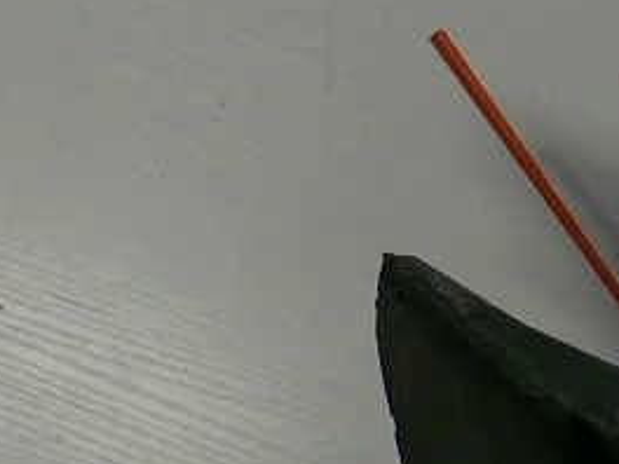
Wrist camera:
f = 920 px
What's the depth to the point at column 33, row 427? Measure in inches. 14.5
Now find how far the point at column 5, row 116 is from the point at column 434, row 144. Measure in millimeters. 226
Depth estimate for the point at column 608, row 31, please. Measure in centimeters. 58.8
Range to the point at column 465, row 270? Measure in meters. 0.485
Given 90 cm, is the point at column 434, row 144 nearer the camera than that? Yes
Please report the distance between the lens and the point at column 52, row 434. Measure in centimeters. 37.2
